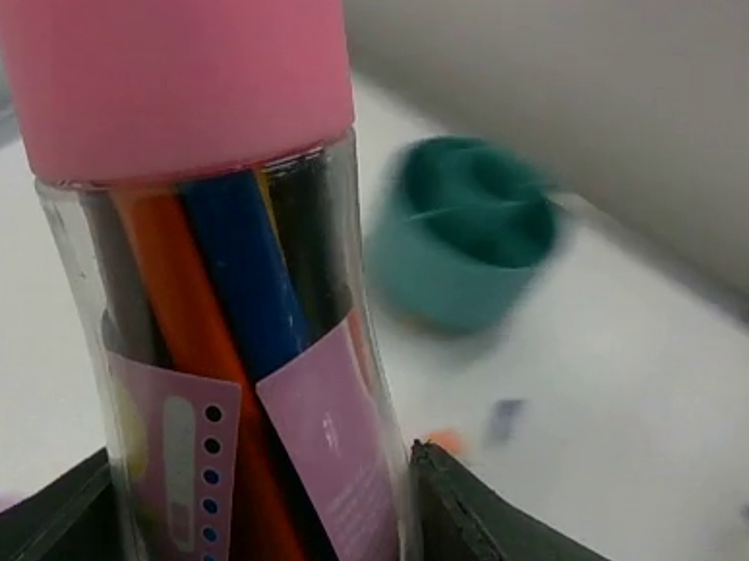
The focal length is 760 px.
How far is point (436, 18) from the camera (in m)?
0.817
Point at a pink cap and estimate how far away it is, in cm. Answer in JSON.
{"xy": [173, 45], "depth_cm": 7.9}
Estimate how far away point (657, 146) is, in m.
0.773
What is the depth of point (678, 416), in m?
0.643
